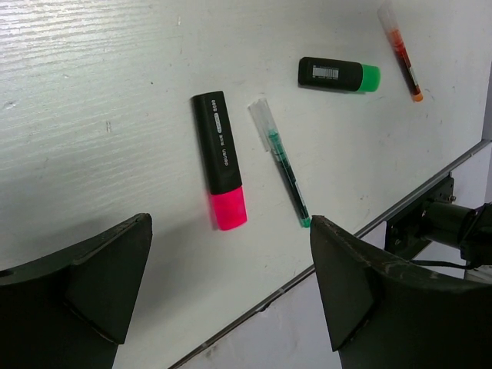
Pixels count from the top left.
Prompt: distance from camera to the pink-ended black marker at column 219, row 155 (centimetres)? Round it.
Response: 22

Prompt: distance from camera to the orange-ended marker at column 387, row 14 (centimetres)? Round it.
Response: 32

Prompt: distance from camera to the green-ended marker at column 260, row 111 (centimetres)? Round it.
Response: 24

